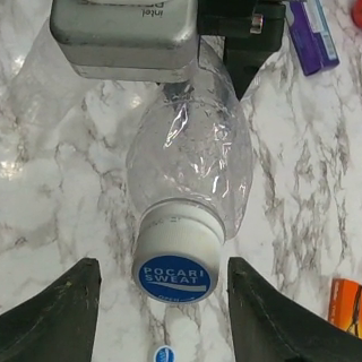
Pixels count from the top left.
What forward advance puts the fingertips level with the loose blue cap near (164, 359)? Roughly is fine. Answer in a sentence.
Measured along the approach axis, the fingertips are short of the loose blue cap near (164, 359) by 0.12 metres.

